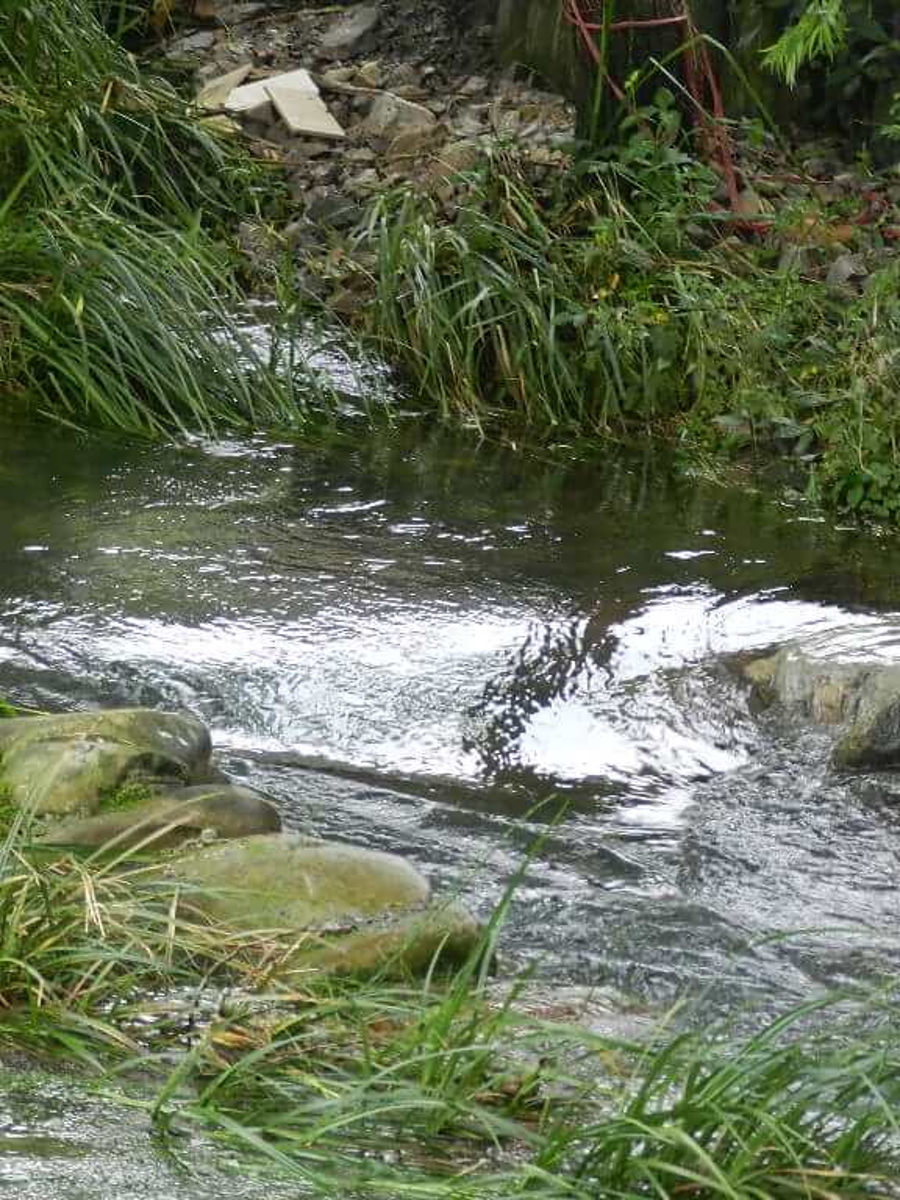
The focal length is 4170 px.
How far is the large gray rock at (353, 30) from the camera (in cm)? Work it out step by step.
Edges: (321, 57), (380, 5)
Actual size: about 41.2 cm
Size in pixels = sqrt((380 - 321)^2 + (57 - 5)^2) = 79 px
Depth = focal length * actual size / size in pixels = 4170 * 41.2 / 79 = 2174.7 cm
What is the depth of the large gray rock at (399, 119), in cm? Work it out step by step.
Edges: (360, 124), (437, 124)
Actual size: about 35.9 cm
Size in pixels = 437 - 360 = 77 px
Depth = focal length * actual size / size in pixels = 4170 * 35.9 / 77 = 1944.2 cm
